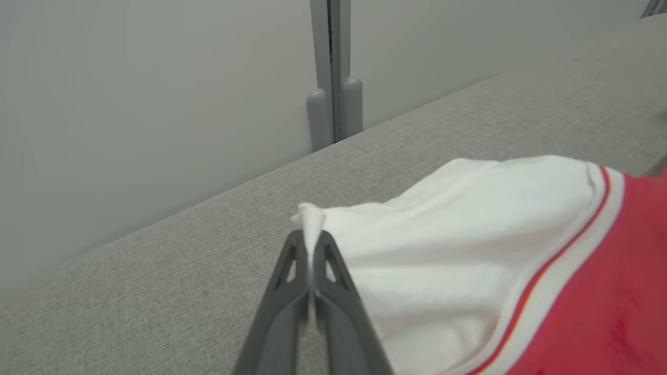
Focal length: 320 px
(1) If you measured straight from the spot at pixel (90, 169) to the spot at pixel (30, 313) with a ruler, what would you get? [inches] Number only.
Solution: 12.7
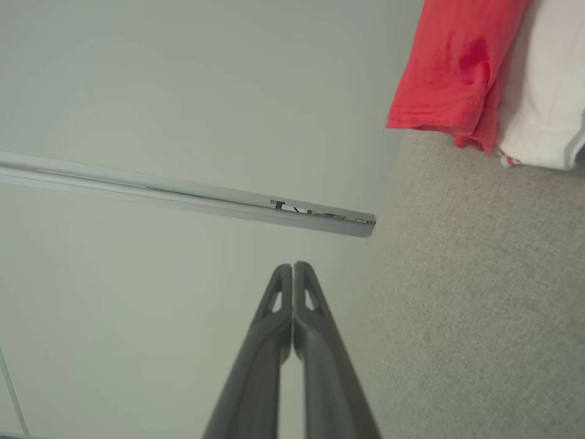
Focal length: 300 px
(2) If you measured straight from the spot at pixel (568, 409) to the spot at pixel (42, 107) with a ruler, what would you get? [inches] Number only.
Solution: 34.5
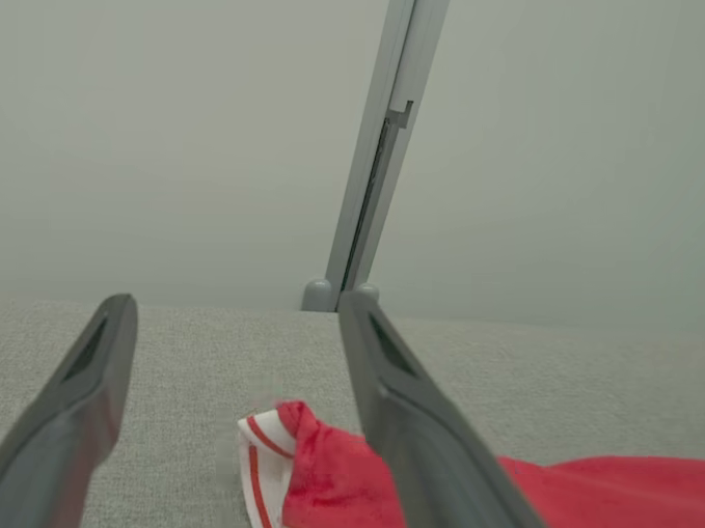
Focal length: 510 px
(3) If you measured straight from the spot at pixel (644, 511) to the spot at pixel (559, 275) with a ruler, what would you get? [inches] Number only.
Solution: 24.4
